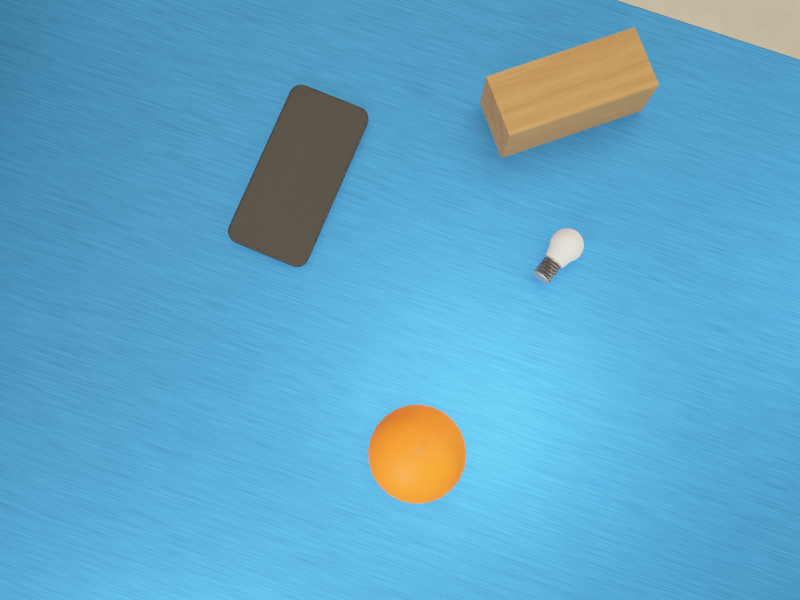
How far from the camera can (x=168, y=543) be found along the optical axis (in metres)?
0.796

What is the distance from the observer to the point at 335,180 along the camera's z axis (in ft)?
2.756

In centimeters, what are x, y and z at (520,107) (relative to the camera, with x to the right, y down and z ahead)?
(9.5, -15.1, 80.1)

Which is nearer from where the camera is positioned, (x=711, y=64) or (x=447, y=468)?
(x=447, y=468)

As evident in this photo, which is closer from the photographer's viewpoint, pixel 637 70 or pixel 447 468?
pixel 447 468

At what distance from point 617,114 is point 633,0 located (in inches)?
35.47

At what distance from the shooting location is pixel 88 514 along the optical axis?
79.9 centimetres

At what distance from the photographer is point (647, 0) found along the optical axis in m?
1.661

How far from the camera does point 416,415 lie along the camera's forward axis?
0.757m

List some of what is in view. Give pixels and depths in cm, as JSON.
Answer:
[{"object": "bulb", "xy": [559, 253], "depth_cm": 81.6}]

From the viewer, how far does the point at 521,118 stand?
0.800 meters

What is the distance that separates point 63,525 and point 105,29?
0.414 meters

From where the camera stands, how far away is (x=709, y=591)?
2.608 ft

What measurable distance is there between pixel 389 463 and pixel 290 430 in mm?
105

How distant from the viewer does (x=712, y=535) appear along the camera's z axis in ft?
2.632

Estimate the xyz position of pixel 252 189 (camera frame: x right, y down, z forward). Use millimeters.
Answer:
(-121, -91, 838)

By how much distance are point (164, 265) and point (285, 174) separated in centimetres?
12.4
